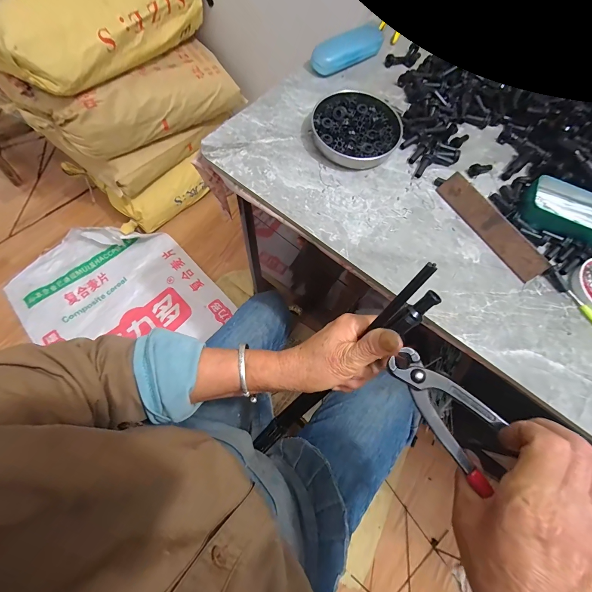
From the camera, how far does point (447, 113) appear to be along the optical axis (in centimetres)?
49.3

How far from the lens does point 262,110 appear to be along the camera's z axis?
480mm

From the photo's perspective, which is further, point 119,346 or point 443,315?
point 443,315

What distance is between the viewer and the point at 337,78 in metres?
0.527

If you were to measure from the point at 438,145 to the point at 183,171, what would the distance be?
39.79 inches

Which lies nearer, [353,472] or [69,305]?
[353,472]

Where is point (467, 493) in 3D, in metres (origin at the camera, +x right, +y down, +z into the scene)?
(0.128, 0.146, 0.213)

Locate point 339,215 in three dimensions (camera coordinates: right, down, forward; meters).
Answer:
(0.063, -0.116, 0.415)

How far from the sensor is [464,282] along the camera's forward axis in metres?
0.392

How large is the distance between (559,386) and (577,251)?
0.650ft

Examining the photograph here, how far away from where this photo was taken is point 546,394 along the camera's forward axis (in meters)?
0.348

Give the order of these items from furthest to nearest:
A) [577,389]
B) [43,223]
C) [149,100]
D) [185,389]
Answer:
[43,223] → [149,100] → [577,389] → [185,389]

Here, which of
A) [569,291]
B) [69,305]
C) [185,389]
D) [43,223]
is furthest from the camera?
[43,223]

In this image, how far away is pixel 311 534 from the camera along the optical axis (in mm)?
384

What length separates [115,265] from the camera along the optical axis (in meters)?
1.192

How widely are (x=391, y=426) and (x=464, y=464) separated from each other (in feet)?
0.807

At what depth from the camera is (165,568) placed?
17.3 centimetres

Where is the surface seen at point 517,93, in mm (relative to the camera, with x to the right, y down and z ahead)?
(386, -353, 499)

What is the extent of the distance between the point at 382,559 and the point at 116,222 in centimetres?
160.5

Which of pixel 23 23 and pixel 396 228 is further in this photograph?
pixel 23 23

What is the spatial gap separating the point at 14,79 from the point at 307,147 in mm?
977

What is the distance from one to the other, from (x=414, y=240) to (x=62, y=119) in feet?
3.263

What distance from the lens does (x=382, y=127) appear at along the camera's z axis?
1.521 ft
